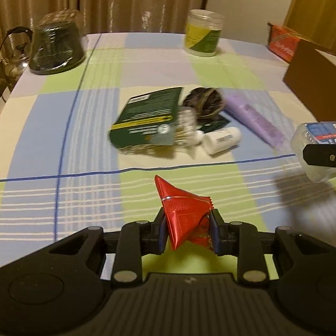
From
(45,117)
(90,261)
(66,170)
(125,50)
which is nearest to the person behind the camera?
(90,261)

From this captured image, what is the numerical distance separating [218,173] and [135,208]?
10.7cm

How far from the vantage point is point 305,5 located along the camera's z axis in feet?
1.63

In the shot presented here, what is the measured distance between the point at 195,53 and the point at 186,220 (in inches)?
17.25

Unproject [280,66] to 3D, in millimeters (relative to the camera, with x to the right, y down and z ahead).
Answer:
(303, -277, 499)

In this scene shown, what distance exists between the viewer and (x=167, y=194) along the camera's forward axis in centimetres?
14.2

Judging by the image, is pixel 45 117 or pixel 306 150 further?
pixel 45 117

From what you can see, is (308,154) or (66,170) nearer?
(308,154)

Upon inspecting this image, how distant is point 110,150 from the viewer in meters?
0.26

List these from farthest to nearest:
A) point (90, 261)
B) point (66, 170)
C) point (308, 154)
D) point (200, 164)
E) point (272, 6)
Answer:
1. point (272, 6)
2. point (200, 164)
3. point (66, 170)
4. point (308, 154)
5. point (90, 261)

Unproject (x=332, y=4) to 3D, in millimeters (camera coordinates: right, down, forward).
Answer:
(603, -624, 479)

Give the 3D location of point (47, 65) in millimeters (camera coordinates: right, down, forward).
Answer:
(-235, -189, 343)

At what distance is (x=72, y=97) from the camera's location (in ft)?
1.04

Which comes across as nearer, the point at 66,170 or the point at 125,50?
the point at 66,170

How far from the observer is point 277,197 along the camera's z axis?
0.796 feet

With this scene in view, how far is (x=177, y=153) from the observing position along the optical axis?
10.68 inches

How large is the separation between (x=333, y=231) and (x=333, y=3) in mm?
860

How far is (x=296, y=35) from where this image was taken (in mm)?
470

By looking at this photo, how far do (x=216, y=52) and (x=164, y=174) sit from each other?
39.6cm

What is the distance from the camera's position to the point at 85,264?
6.6 cm

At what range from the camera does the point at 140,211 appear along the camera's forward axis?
0.22 m

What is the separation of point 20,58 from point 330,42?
1305 millimetres

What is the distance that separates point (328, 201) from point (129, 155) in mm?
273
